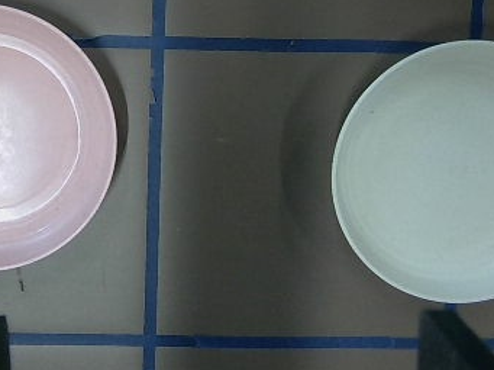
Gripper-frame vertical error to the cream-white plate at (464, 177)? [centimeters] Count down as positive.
+5.3

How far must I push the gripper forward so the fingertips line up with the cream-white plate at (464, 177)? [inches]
14.1

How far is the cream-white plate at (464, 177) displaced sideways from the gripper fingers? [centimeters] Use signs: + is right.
+22.2

